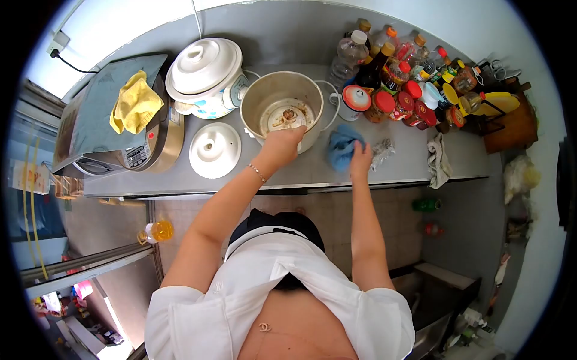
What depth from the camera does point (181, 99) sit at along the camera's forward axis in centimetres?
40.9

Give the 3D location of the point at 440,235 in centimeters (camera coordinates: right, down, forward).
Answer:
(129.0, 43.9, 115.2)

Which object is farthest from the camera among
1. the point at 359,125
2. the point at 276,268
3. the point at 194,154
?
the point at 359,125

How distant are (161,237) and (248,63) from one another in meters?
1.410

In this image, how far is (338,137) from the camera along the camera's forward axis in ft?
1.575

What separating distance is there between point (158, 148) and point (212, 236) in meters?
0.297

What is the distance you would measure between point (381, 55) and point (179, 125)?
63.4cm

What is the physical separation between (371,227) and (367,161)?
16.1 cm

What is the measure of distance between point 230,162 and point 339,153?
0.319 m

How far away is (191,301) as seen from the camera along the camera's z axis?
161 mm

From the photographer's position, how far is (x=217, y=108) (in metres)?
0.488

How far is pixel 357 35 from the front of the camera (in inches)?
13.03

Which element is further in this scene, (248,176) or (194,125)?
(194,125)

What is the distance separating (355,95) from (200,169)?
531 mm

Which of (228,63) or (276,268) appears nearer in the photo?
(276,268)

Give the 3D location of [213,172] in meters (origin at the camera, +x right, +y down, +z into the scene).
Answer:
(-0.236, -0.036, 0.540)

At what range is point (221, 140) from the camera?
0.523 meters

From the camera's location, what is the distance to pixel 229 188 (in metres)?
0.327

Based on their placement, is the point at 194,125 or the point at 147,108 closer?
the point at 147,108

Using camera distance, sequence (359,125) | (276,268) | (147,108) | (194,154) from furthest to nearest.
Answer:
1. (359,125)
2. (194,154)
3. (147,108)
4. (276,268)

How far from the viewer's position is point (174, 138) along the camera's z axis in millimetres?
462

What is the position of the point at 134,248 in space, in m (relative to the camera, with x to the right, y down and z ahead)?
(-1.234, 0.514, 1.011)

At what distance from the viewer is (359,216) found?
0.415 meters
